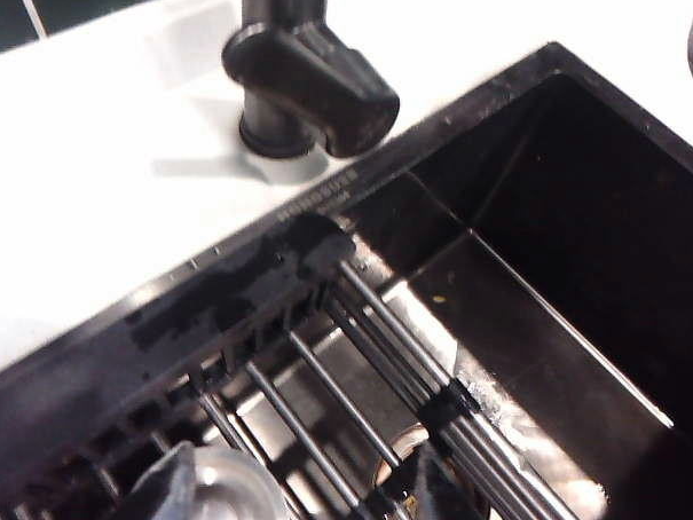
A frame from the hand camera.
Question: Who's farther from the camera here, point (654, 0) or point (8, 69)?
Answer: point (654, 0)

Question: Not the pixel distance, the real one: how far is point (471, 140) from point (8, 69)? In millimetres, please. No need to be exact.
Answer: 277

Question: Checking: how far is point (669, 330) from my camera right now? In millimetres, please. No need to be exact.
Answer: 437

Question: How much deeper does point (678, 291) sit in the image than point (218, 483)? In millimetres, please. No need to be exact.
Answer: 134

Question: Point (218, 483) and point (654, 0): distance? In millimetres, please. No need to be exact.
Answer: 525

